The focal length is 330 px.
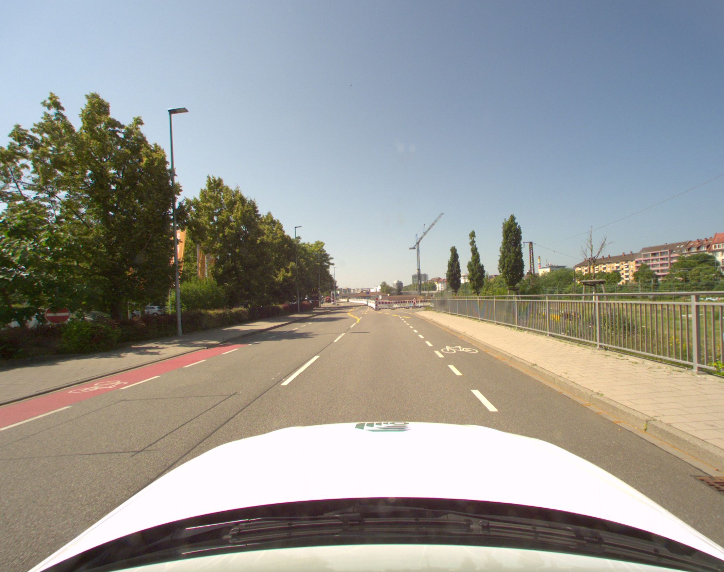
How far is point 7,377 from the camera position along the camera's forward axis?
793 cm

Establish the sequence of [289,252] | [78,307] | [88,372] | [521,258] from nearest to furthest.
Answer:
[88,372] < [78,307] < [521,258] < [289,252]

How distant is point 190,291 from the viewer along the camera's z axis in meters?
21.5

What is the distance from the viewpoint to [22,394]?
6446 mm

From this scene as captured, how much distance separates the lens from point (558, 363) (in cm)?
631

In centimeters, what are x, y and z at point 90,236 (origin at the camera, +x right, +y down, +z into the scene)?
(-1156, -206, 1478)

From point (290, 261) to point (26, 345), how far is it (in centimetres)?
2922

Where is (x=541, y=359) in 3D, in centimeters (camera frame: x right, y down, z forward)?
(386, 155, 684)

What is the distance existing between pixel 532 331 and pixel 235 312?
17608 millimetres

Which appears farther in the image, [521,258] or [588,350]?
[521,258]

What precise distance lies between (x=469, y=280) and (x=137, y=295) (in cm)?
2051

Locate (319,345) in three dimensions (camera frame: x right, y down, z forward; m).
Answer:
(-1.41, 2.00, 11.17)

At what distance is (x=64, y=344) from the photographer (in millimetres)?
10668

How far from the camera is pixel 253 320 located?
998 inches

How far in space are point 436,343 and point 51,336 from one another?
12.0 meters

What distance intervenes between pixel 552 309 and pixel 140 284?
16.5m

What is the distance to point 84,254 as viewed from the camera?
44.9 ft

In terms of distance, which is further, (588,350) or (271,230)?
(271,230)

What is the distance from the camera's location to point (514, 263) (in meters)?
17.2

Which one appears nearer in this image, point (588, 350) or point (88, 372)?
point (588, 350)

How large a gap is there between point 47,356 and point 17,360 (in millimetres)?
632

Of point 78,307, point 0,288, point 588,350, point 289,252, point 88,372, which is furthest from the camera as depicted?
point 289,252

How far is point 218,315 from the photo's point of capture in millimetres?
19712
